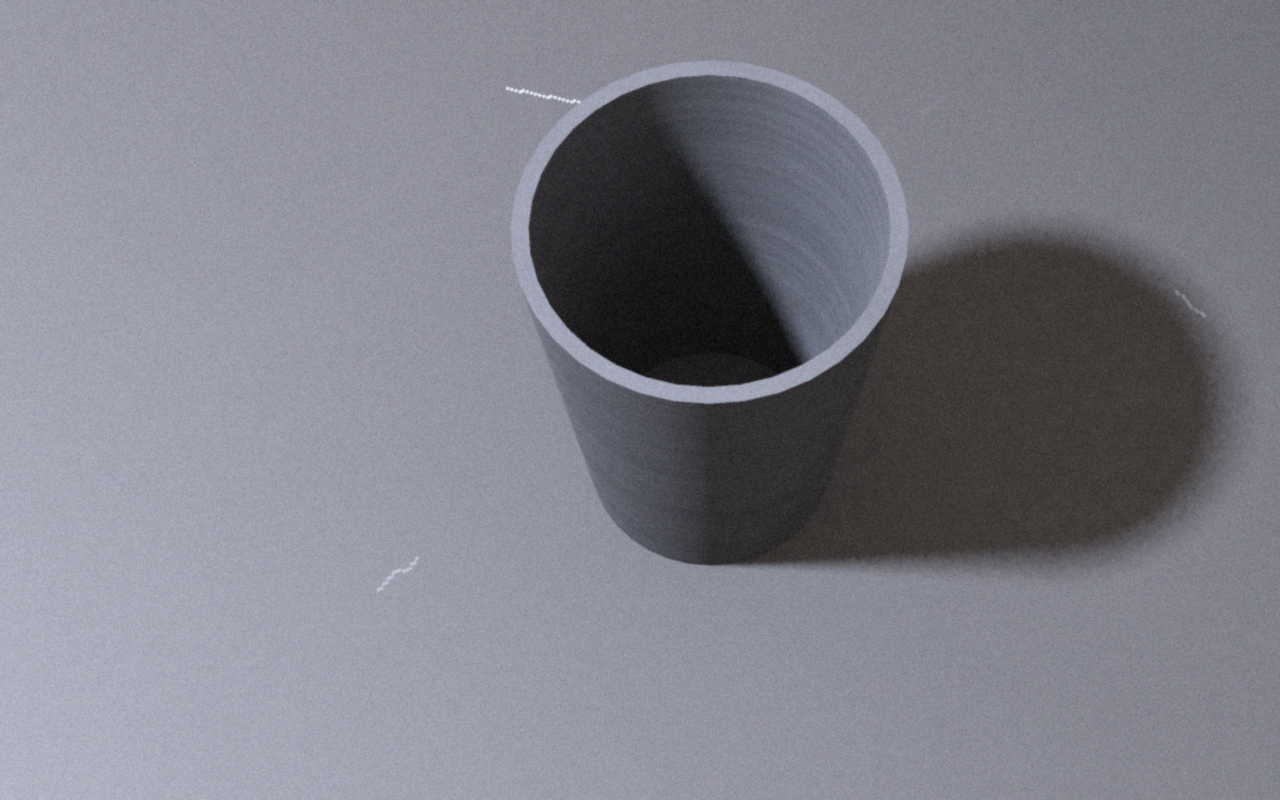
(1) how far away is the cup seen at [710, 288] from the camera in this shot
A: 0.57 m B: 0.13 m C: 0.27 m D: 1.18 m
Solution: A: 0.57 m
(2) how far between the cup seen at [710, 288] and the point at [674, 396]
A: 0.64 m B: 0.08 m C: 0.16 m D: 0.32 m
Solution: B: 0.08 m
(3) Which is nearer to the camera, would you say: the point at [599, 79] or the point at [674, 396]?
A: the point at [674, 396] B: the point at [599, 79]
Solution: A: the point at [674, 396]
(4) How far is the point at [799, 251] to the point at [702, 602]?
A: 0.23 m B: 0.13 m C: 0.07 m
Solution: C: 0.07 m
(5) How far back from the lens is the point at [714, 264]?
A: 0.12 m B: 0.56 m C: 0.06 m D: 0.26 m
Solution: B: 0.56 m
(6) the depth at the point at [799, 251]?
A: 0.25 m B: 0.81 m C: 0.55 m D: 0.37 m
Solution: C: 0.55 m
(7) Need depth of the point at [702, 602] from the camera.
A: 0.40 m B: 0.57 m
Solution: B: 0.57 m
